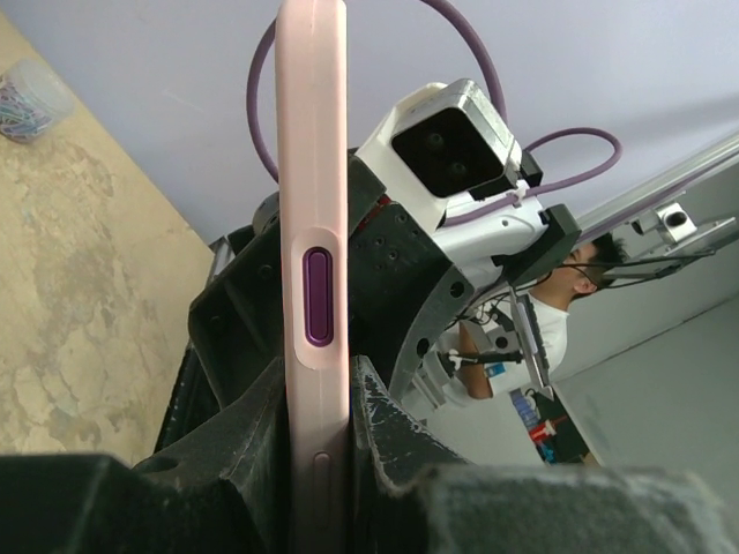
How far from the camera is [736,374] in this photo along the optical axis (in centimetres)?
291.6

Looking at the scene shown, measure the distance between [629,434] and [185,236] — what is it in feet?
9.931

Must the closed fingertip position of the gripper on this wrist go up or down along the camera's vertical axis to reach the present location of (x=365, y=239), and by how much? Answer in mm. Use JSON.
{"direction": "up", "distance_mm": 43}

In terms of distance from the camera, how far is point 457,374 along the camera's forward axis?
5.340ft

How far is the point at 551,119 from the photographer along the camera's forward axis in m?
0.731

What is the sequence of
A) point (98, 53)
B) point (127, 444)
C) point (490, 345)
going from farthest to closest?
point (490, 345) → point (98, 53) → point (127, 444)

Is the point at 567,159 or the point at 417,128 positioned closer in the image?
the point at 417,128

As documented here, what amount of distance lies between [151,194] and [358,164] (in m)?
0.540

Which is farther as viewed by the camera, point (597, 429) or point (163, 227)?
point (597, 429)

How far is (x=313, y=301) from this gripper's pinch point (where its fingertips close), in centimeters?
6.2

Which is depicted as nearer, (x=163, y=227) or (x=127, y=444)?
(x=127, y=444)

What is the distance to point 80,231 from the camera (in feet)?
1.591

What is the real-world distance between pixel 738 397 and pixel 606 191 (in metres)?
2.751

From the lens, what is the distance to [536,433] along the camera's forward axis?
3078 mm

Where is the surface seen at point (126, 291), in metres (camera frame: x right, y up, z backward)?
(-0.252, -0.015, -0.503)

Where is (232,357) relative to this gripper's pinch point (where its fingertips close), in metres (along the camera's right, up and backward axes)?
(-0.040, -0.005, -0.042)

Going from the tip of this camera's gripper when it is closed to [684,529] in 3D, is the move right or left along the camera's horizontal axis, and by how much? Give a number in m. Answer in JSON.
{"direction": "right", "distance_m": 0.033}

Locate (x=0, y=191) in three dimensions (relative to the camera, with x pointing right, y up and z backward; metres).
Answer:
(-0.320, 0.075, -0.414)

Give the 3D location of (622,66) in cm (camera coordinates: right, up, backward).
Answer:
(35.3, 29.4, -70.3)

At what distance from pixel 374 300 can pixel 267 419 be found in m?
0.140

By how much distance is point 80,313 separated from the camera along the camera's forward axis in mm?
429

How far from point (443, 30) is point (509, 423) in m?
2.838

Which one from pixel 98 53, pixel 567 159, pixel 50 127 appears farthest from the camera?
pixel 567 159

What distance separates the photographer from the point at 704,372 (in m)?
2.999

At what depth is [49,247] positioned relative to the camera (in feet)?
1.423

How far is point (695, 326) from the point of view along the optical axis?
3.224 meters

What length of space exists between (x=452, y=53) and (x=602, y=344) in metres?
3.028
